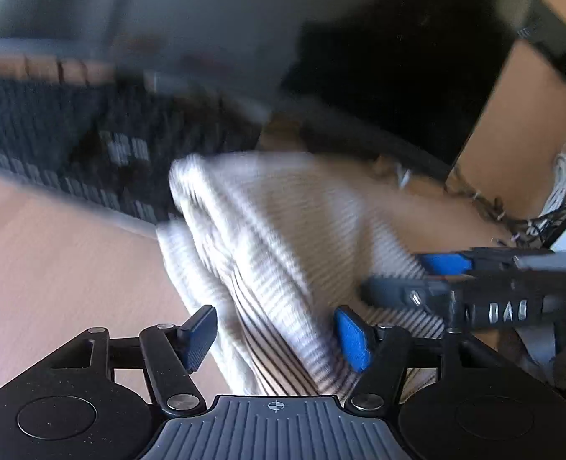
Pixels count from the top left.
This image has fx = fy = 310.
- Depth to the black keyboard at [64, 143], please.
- Approximately 0.230 meters.
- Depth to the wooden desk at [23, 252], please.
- Approximately 0.183 meters.
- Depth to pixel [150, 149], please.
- Approximately 0.257 meters.
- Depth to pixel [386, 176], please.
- Approximately 0.444 meters.
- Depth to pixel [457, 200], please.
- Approximately 0.462 meters.
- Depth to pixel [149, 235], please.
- Approximately 0.245 meters.
